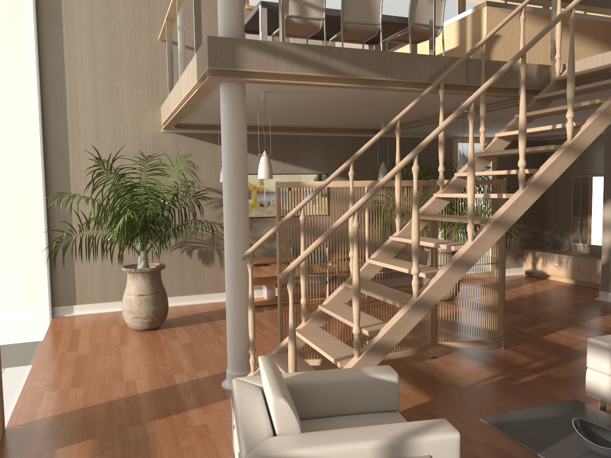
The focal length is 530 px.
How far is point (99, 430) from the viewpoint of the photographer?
352 cm

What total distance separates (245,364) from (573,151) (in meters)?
2.92

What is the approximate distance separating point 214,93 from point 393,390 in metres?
3.24

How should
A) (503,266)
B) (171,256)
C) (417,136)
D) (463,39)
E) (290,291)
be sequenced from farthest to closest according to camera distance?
(417,136) → (171,256) → (463,39) → (503,266) → (290,291)

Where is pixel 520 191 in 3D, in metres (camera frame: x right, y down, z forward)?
(1.47, -0.25, 3.62)

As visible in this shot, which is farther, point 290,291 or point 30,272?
point 30,272

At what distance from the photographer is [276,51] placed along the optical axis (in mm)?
4020

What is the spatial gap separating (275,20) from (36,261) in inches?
142

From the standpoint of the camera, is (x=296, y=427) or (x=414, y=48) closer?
(x=296, y=427)

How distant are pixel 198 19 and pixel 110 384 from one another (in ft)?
10.2

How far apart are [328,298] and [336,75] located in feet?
5.83

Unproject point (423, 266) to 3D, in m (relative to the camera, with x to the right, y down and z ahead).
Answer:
(0.85, 0.27, 3.79)

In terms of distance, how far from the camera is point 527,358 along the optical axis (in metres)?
4.85

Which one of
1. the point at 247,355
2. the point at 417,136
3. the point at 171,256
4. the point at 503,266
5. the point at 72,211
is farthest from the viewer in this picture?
the point at 417,136

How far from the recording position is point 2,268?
3.80m

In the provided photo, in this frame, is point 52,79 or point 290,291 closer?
point 290,291

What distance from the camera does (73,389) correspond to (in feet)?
13.9

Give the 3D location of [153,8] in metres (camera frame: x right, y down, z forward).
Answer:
(-2.00, -2.90, 6.96)

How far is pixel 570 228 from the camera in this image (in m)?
9.01

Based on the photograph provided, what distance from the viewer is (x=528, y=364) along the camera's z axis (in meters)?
4.68

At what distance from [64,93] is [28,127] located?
56.0 inches

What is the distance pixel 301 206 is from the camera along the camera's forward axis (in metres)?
4.04

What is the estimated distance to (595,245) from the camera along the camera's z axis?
8525 millimetres
